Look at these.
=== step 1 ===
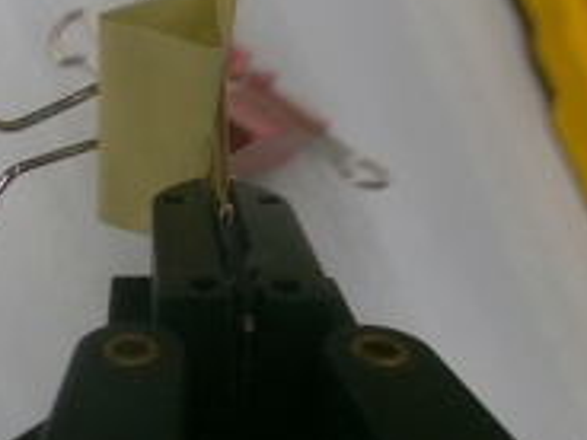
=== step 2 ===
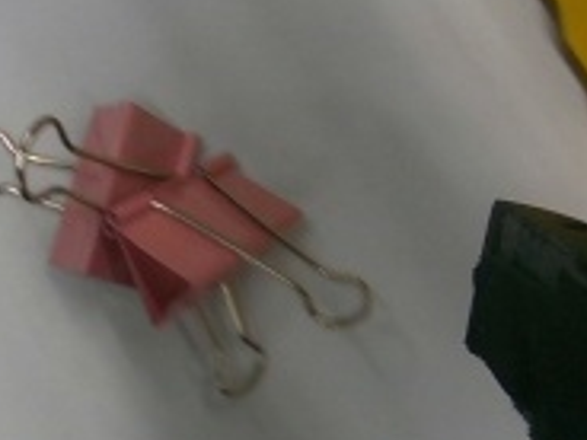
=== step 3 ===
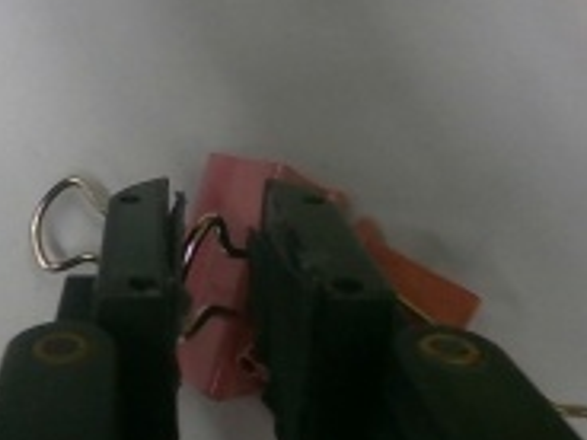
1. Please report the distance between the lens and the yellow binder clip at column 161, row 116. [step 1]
The distance from the camera to the yellow binder clip at column 161, row 116 comes out to 0.117 metres.
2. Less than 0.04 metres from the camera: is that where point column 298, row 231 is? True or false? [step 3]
False
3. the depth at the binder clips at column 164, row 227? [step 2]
The binder clips at column 164, row 227 have a depth from the camera of 0.154 metres.
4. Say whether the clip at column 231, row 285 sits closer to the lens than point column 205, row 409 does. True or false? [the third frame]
True
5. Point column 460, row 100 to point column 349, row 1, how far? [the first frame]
The estimated distance from point column 349, row 1 to point column 460, row 100 is 0.050 metres.
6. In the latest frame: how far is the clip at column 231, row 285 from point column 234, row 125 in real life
The real-world distance between point column 234, row 125 and the clip at column 231, row 285 is approximately 0.049 metres.
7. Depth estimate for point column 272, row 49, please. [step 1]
Seen from the camera, point column 272, row 49 lies at a depth of 0.222 metres.
